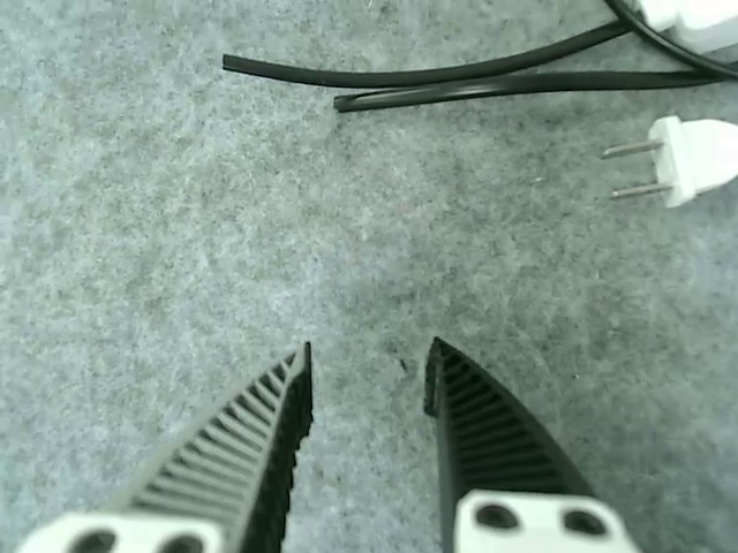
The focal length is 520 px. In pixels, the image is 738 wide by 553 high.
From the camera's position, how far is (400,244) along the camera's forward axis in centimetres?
16.4

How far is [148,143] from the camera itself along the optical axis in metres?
0.186

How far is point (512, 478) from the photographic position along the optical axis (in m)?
0.088

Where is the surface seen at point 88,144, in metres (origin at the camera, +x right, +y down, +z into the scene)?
(-0.101, -0.048, 0.190)

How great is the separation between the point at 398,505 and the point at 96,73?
0.185 meters

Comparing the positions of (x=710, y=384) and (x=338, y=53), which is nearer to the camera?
(x=710, y=384)

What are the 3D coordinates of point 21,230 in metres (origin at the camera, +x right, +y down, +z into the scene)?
(-0.124, -0.016, 0.188)

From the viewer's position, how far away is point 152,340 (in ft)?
0.562

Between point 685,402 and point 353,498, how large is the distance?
3.79 inches

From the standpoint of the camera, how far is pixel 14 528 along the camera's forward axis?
167mm

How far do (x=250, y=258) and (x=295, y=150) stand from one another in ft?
0.131

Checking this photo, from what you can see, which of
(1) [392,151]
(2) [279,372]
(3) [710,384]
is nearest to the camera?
(2) [279,372]

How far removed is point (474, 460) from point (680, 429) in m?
0.081

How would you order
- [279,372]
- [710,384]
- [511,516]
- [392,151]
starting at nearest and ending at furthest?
[511,516] < [279,372] < [710,384] < [392,151]

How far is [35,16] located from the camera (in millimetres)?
206

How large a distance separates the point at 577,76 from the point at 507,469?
126 millimetres

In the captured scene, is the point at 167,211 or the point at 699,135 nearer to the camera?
the point at 699,135

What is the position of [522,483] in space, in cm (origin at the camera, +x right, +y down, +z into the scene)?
(2.6, 3.4, 8.7)

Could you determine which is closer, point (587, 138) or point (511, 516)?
point (511, 516)

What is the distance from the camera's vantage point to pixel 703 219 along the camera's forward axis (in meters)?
0.151

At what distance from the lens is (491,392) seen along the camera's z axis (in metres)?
0.114

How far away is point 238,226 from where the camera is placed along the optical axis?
0.572ft

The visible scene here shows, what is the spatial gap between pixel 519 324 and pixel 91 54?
184mm
